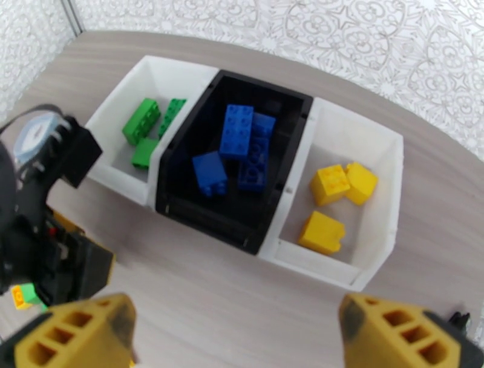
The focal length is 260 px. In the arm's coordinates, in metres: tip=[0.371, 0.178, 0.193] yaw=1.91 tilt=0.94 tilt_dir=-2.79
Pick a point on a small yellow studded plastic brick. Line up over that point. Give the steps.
Small yellow studded plastic brick: pixel (330, 186)
Where the gripper would land: (246, 305)
Gap right in the picture ≈ 0.092 m
Gap up in the picture ≈ 0.120 m
Picture right, in the arm's axes = (cos(yaw), sin(yaw)) = (cos(1.91), sin(1.91)) = (-0.333, 0.943)
Picture up, in the arm's axes = (-sin(yaw), cos(yaw)) = (-0.943, -0.333)
Move = gap right × picture right + gap up × picture up = 0.092 × (-0.333, 0.943) + 0.120 × (-0.943, -0.333) = (-0.144, 0.047) m
New position = tip + move = (0.371, 0.178) + (-0.144, 0.047) = (0.227, 0.225) m
Distance to move = √((-0.144)² + 0.047²) = 0.151 m
Lined up before the move (within 0.02 m)? 0.151 ≥ 0.02, so no
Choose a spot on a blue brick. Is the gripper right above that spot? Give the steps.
Blue brick: pixel (238, 124)
Where the gripper would land: (246, 305)
Gap right in the picture ≈ -0.008 m
Gap up in the picture ≈ 0.195 m
Picture right, in the arm's axes = (cos(yaw), sin(yaw)) = (cos(1.91), sin(1.91)) = (-0.333, 0.943)
Picture up, in the arm's axes = (-sin(yaw), cos(yaw)) = (-0.943, -0.333)
Move = gap right × picture right + gap up × picture up = -0.008 × (-0.333, 0.943) + 0.195 × (-0.943, -0.333) = (-0.181, -0.072) m
New position = tip + move = (0.371, 0.178) + (-0.181, -0.072) = (0.190, 0.106) m
Distance to move = √((-0.181)² + (-0.072)²) = 0.195 m
Lined up (within 0.02 m)? 0.195 ≥ 0.02, so no
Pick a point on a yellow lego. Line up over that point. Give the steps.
Yellow lego: pixel (321, 234)
Where the gripper would land: (246, 305)
Gap right in the picture ≈ 0.079 m
Gap up in the picture ≈ 0.070 m
Picture right, in the arm's axes = (cos(yaw), sin(yaw)) = (cos(1.91), sin(1.91)) = (-0.333, 0.943)
Picture up, in the arm's axes = (-sin(yaw), cos(yaw)) = (-0.943, -0.333)
Move = gap right × picture right + gap up × picture up = 0.079 × (-0.333, 0.943) + 0.070 × (-0.943, -0.333) = (-0.092, 0.051) m
New position = tip + move = (0.371, 0.178) + (-0.092, 0.051) = (0.279, 0.229) m
Distance to move = √((-0.092)² + 0.051²) = 0.105 m
Lined up before the move (within 0.02 m)? 0.105 ≥ 0.02, so no
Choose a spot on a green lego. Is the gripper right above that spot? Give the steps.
Green lego: pixel (147, 114)
Where the gripper would land: (246, 305)
Gap right in the picture ≈ -0.133 m
Gap up in the picture ≈ 0.235 m
Picture right, in the arm's axes = (cos(yaw), sin(yaw)) = (cos(1.91), sin(1.91)) = (-0.333, 0.943)
Picture up, in the arm's axes = (-sin(yaw), cos(yaw)) = (-0.943, -0.333)
Move = gap right × picture right + gap up × picture up = -0.133 × (-0.333, 0.943) + 0.235 × (-0.943, -0.333) = (-0.177, -0.204) m
New position = tip + move = (0.371, 0.178) + (-0.177, -0.204) = (0.194, -0.026) m
Distance to move = √((-0.177)² + (-0.204)²) = 0.270 m
Lined up (within 0.02 m)? 0.270 ≥ 0.02, so no
